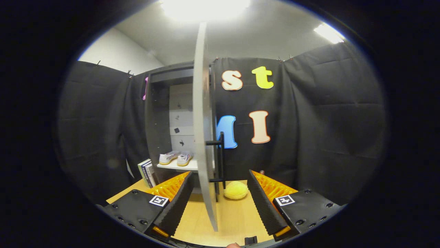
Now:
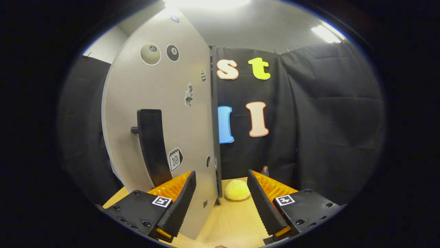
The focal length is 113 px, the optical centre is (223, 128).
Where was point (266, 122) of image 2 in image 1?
[268, 129]
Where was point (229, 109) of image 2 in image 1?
[233, 118]
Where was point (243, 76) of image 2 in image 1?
[247, 86]
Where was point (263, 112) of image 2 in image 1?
[265, 120]
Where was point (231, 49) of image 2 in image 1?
[235, 59]
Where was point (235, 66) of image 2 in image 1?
[239, 77]
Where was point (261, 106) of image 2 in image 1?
[263, 114]
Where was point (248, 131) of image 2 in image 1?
[250, 138]
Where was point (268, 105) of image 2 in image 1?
[271, 114]
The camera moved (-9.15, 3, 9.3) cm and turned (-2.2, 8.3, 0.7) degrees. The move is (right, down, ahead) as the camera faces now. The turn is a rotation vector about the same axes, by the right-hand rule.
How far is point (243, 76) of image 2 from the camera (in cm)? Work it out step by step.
Same point in image 1: (247, 86)
Lens distortion: too large to triangulate
Depth by eye ≈ 81.0 cm
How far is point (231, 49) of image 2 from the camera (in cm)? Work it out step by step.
Same point in image 1: (235, 59)
Lens distortion: too large to triangulate
Depth by eye ≈ 80.1 cm
